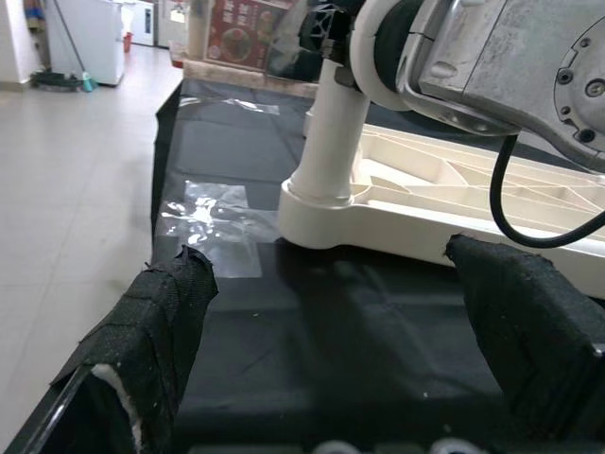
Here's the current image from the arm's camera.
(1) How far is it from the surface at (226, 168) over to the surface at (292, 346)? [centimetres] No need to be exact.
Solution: Best guess: 25 cm.
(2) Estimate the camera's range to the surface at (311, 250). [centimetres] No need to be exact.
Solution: 31 cm.
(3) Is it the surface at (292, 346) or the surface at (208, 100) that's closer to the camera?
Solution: The surface at (292, 346) sits closer.
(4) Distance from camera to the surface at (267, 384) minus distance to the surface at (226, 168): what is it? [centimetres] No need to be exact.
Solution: I'd say -23 cm.
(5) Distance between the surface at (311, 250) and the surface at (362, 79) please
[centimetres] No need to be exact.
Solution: Looks like 14 cm.
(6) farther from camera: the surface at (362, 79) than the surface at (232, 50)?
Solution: no
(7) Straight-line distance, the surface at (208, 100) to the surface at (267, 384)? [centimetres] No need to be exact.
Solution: It's about 56 cm.
